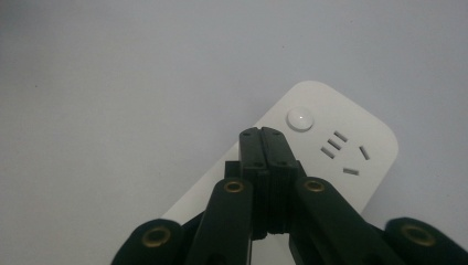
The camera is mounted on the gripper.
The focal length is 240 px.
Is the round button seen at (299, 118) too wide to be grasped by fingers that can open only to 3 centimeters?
Nope.
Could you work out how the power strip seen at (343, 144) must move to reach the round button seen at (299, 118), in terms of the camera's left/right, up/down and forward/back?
2.2 centimeters left, 1.4 centimeters up and 0.5 centimeters forward.
